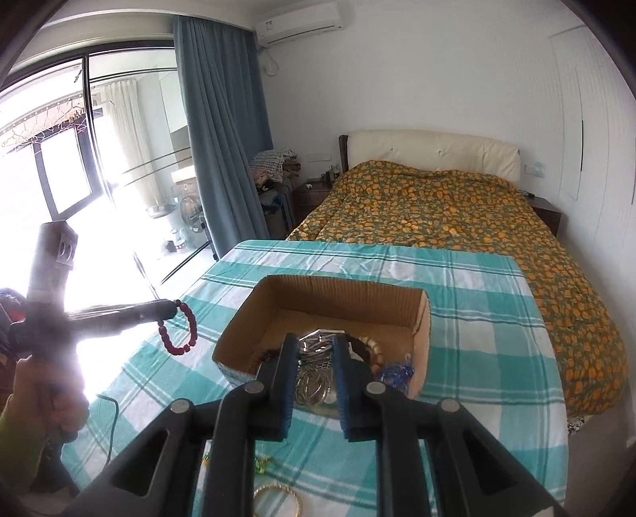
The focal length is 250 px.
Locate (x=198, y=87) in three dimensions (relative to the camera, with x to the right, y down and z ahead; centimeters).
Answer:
(-83.4, -135.8, 123.2)

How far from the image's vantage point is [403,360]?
1.153 ft

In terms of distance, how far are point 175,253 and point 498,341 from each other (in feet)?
10.37

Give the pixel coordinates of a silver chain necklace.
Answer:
(313,382)

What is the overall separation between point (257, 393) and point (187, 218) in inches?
107.59

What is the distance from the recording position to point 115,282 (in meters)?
1.47

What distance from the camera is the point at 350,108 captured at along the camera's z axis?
1.92 meters

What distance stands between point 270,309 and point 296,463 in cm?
29.2

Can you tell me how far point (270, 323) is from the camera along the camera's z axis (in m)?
0.47

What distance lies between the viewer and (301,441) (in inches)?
10.96

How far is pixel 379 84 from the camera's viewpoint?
1.68m

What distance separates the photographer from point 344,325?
1.452ft

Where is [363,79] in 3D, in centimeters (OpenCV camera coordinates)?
(46.7, -181.4, 169.1)

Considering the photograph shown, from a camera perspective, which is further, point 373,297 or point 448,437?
point 373,297

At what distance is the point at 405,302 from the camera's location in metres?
0.38

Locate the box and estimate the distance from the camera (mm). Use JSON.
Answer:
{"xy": [342, 296], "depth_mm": 424}

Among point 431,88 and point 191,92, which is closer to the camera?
point 191,92

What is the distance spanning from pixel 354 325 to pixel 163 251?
3050 mm
